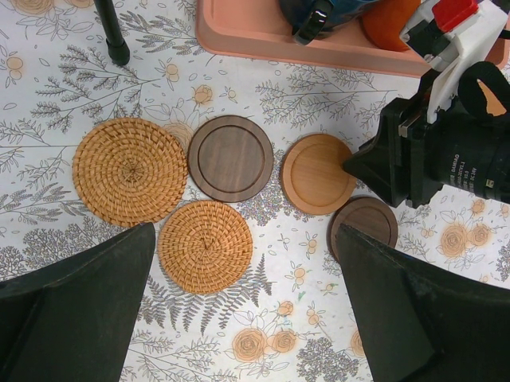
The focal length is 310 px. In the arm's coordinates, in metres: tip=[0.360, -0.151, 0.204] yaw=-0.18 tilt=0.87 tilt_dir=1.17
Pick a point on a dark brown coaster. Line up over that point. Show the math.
Dark brown coaster: at (231, 150)
Going straight down, the gripper lands at: (205, 205)
Error right in the image ≈ 0.027 m
Error up in the image ≈ 0.056 m
Image right, in the arm's axes = (cos(yaw), sin(yaw)) = (cos(-0.18), sin(-0.18)) = (0.984, -0.179)
Image up, in the arm's axes = (-sin(yaw), cos(yaw)) = (0.179, 0.984)
Move = error right × image right + error up × image up = 0.027 × (0.984, -0.179) + 0.056 × (0.179, 0.984) = (0.037, 0.050) m
Goal = tip + move = (0.360, -0.151) + (0.037, 0.050) = (0.397, -0.101) m
Length of the move = √(0.037² + 0.050²) = 0.062 m
Lined up already (within 0.02 m)? 0.062 ≥ 0.02, so no
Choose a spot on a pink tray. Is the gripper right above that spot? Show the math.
Pink tray: at (245, 28)
Going straight down, the gripper lands at: (205, 205)
Error right in the image ≈ 0.039 m
Error up in the image ≈ 0.178 m
Image right, in the arm's axes = (cos(yaw), sin(yaw)) = (cos(-0.18), sin(-0.18)) = (0.984, -0.179)
Image up, in the arm's axes = (-sin(yaw), cos(yaw)) = (0.179, 0.984)
Move = error right × image right + error up × image up = 0.039 × (0.984, -0.179) + 0.178 × (0.179, 0.984) = (0.070, 0.168) m
Goal = tip + move = (0.360, -0.151) + (0.070, 0.168) = (0.430, 0.017) m
Length of the move = √(0.070² + 0.168²) = 0.182 m
Lined up (within 0.02 m)? 0.182 ≥ 0.02, so no
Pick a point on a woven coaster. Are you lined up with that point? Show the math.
Woven coaster: at (130, 171)
Going straight down, the gripper lands at: (205, 205)
Error right in the image ≈ -0.072 m
Error up in the image ≈ 0.035 m
Image right, in the arm's axes = (cos(yaw), sin(yaw)) = (cos(-0.18), sin(-0.18)) = (0.984, -0.179)
Image up, in the arm's axes = (-sin(yaw), cos(yaw)) = (0.179, 0.984)
Move = error right × image right + error up × image up = -0.072 × (0.984, -0.179) + 0.035 × (0.179, 0.984) = (-0.065, 0.047) m
Goal = tip + move = (0.360, -0.151) + (-0.065, 0.047) = (0.295, -0.104) m
Length of the move = √((-0.065)² + 0.047²) = 0.080 m
Lined up (within 0.02 m)? 0.080 ≥ 0.02, so no
